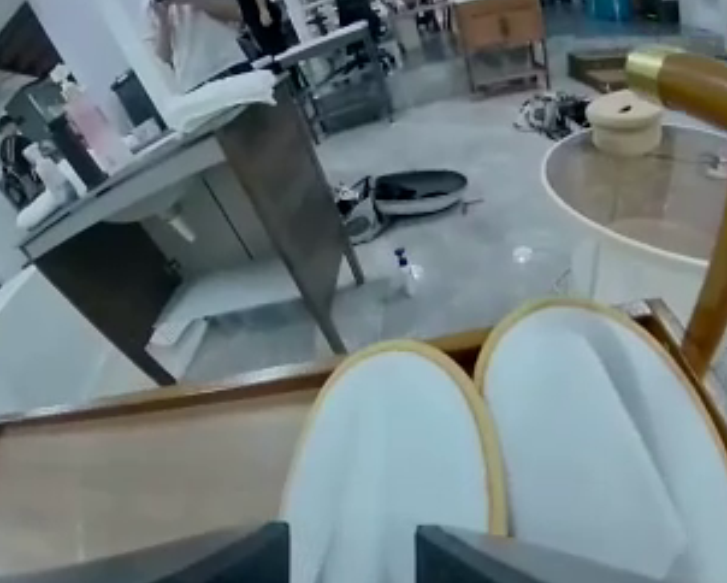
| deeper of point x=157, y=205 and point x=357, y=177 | point x=357, y=177 |
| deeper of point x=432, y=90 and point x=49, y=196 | point x=432, y=90 |
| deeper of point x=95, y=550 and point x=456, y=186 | point x=456, y=186 |
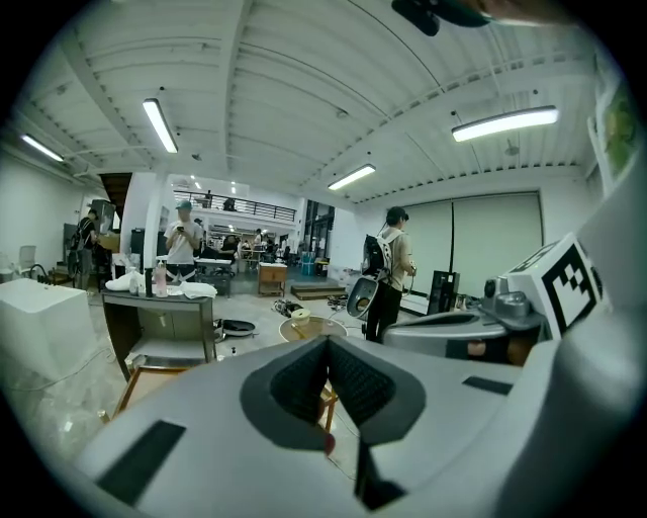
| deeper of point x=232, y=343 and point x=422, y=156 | point x=422, y=156 |
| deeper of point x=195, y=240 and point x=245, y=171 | point x=245, y=171 |
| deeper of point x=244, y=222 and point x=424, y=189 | point x=244, y=222 |
